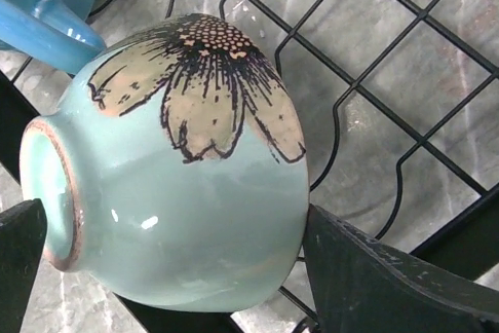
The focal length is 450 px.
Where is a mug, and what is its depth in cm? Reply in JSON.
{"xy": [163, 158], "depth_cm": 12.4}
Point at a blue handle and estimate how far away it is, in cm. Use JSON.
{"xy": [60, 40], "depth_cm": 17.7}
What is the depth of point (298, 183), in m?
0.136
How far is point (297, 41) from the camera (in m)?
0.217
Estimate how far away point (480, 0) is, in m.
0.185
